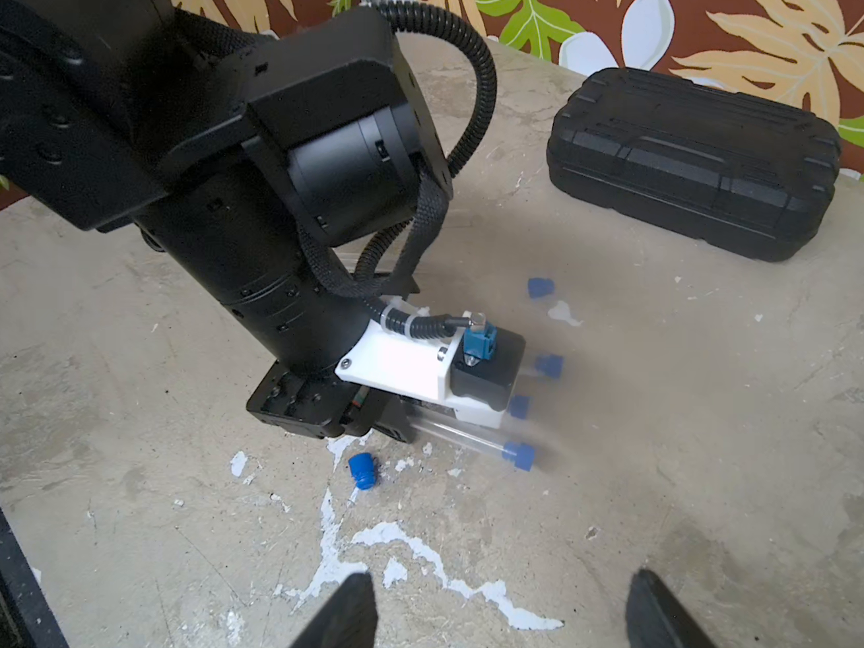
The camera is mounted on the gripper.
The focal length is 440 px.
gripper advance to level with the blue stopper @ (362, 462): 17.8 cm
required lateral move for the black case @ (719, 165): right
Tool tip up/down in camera frame to the black case @ (719, 165): up
fingers to the black case @ (719, 165) forward along the tool axis: 34.0 cm
side shift to align with the blue stopper @ (362, 462): 9.6 cm left
